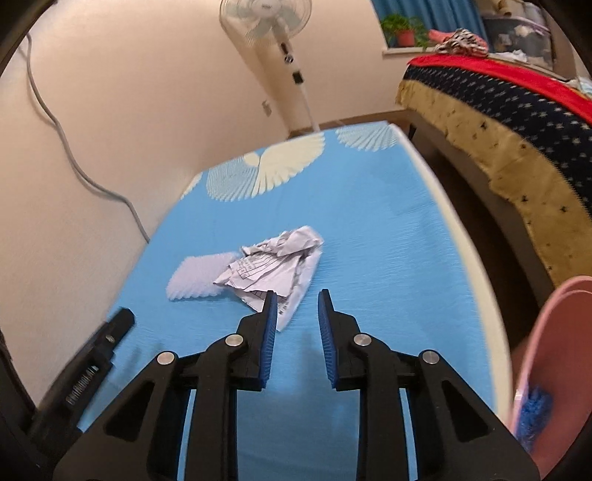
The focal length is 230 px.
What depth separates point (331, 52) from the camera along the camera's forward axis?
0.97 m

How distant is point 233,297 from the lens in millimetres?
212

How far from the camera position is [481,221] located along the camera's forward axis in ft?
1.83

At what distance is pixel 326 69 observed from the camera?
105.0 centimetres

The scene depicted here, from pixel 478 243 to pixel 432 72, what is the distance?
554mm

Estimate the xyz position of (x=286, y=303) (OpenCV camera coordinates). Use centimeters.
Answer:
(-0.8, 4.8, 17.7)

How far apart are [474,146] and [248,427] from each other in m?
0.64

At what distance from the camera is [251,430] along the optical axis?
0.12 m

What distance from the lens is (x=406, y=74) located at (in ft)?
2.28

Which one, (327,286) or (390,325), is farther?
(327,286)

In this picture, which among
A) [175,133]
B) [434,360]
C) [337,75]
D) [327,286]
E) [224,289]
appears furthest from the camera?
[337,75]

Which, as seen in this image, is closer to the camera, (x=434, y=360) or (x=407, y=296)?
(x=434, y=360)

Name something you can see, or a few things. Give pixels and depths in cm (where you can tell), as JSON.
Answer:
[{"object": "pink bin", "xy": [555, 363]}, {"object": "blue mattress", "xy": [370, 229], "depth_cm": 21.0}, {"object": "crumpled paper", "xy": [276, 265], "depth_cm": 19.7}]

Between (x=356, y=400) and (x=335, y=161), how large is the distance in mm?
310

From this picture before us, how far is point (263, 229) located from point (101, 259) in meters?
0.28

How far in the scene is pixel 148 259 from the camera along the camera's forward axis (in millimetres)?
321

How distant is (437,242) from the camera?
0.17 meters

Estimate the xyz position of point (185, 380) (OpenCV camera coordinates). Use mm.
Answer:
(-39, 49, 63)
